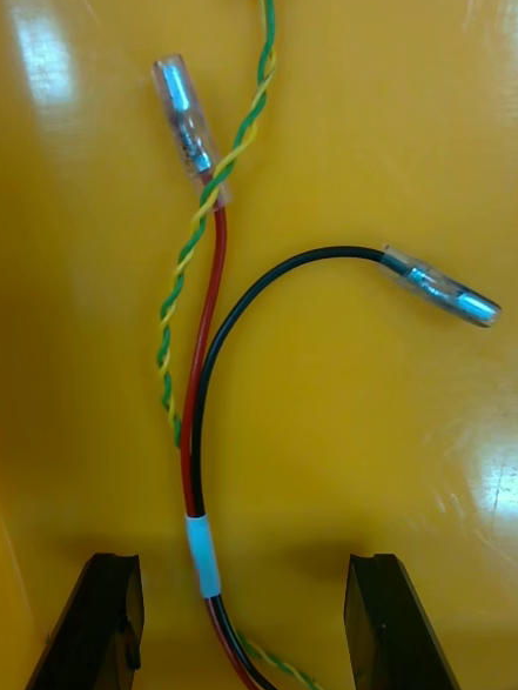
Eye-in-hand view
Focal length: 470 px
How far away from the viewer does pixel [344, 435] sit in centimeters? 9.6 cm
What distance is there between pixel [469, 487] and pixel [344, 435] in centimeters? 3.0 cm
I need to know: is pixel [127, 166] over 3.4 cm from the camera? (yes/no) yes
How far away does pixel [469, 487] sit from the point where this was shot in centimeters? 10.0 cm
More than 15 cm between the camera and pixel [175, 215]? (yes/no) no
distance from camera to pixel [87, 11] in centimeters? 7.1 cm
Guess how far pixel [179, 265] is from the lens. Answer in centimeters. 7.8 cm
What distance is pixel [336, 20] from the camera at in centimeters? 7.1 cm
